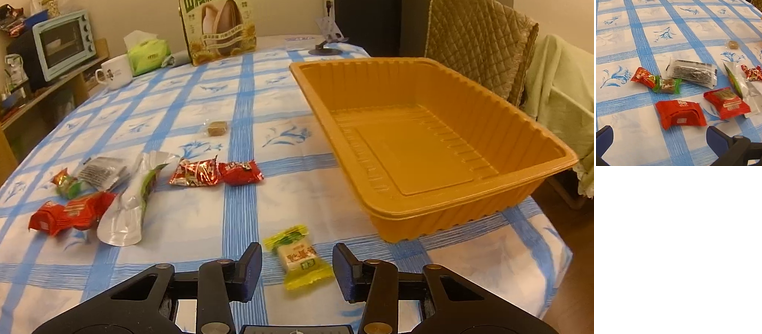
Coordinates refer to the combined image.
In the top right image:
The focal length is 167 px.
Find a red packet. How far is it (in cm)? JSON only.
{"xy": [680, 113], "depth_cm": 22.3}
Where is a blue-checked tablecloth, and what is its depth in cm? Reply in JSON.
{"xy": [610, 40], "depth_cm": 36.4}
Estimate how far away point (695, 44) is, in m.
0.36
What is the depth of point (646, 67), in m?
0.31
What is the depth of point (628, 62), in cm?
31.6
